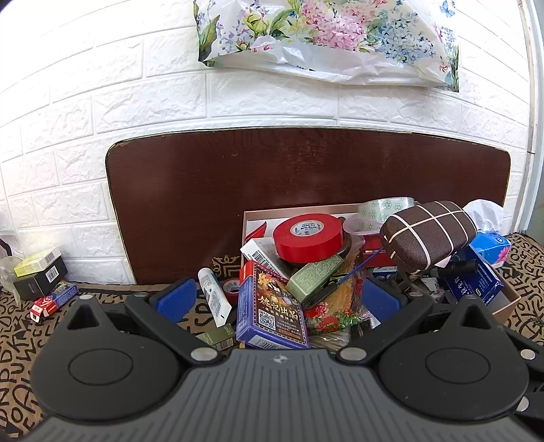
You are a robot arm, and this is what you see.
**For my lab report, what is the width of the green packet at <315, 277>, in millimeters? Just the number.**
24

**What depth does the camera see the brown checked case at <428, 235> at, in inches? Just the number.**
7

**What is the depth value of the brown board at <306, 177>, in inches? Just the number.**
15

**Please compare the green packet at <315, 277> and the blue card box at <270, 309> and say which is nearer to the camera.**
blue card box

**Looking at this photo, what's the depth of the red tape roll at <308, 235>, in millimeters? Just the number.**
249

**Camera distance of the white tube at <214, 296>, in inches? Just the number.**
13

